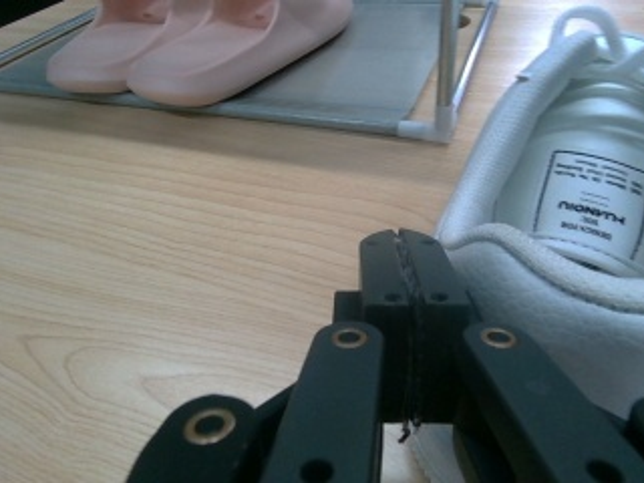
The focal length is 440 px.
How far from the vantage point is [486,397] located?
0.06 m

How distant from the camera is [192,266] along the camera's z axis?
23.8 centimetres

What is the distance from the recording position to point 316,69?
376 mm

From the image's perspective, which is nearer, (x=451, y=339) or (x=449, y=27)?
(x=451, y=339)

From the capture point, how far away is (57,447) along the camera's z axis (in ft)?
0.59

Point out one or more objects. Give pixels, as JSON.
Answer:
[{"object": "white shoe", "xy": [626, 230]}]

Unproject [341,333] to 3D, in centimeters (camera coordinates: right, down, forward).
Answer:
(0.3, 1.5, 7.3)

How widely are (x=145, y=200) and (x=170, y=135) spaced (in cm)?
7.4

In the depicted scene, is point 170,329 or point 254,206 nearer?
point 170,329

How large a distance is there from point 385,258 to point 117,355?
0.520ft

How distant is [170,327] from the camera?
213mm

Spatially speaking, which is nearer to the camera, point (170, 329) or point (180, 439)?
point (180, 439)

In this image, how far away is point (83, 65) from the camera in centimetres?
36.0

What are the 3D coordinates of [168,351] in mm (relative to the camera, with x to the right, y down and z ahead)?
(-69, 50, 203)

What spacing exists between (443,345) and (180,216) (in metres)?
0.22

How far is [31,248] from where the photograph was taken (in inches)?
10.55

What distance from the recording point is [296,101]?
341mm
